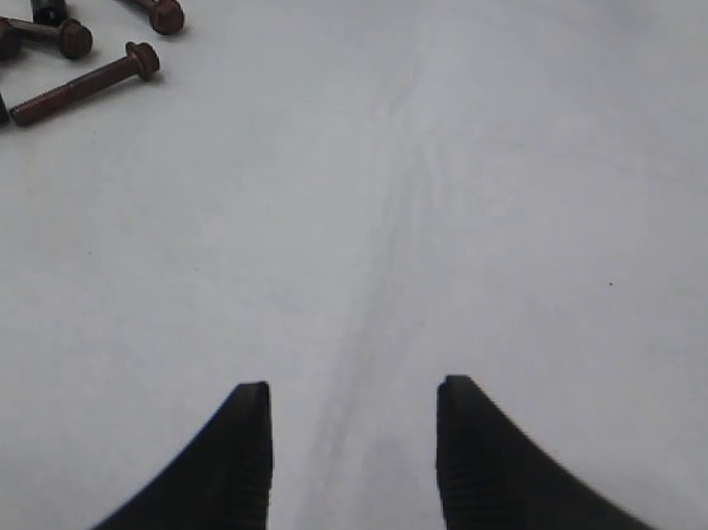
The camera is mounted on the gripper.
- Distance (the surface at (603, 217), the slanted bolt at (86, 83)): 25.8 cm.
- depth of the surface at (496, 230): 28.0 cm.
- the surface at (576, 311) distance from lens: 25.8 cm.
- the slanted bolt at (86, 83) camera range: 30.2 cm.
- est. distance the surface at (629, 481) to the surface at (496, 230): 11.3 cm.
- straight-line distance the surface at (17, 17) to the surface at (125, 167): 13.8 cm.
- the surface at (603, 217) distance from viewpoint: 29.2 cm.
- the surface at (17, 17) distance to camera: 33.9 cm.
